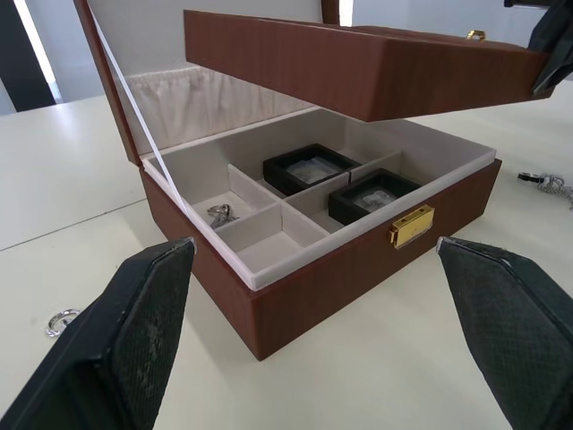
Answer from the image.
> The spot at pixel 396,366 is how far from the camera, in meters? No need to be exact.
0.18 meters
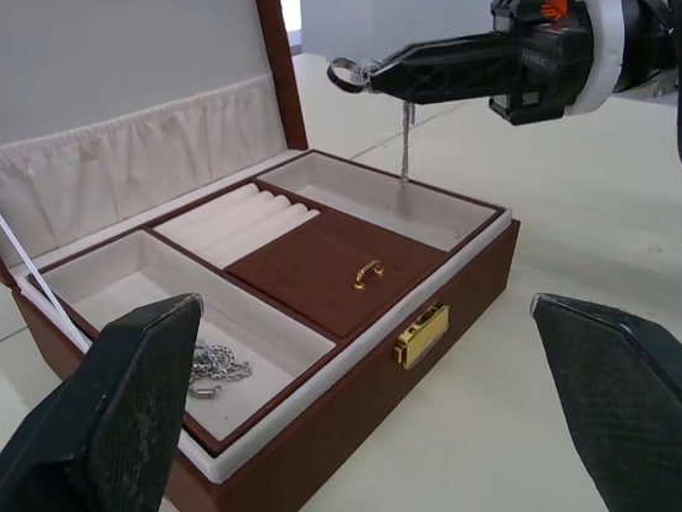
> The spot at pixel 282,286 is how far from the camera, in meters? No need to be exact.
0.22 meters
